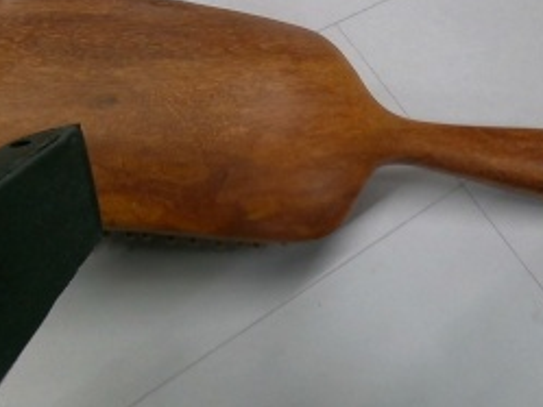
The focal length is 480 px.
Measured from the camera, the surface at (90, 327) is 16 cm away.
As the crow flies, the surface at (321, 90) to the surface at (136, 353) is 11 cm.
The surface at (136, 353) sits 16 cm from the camera.
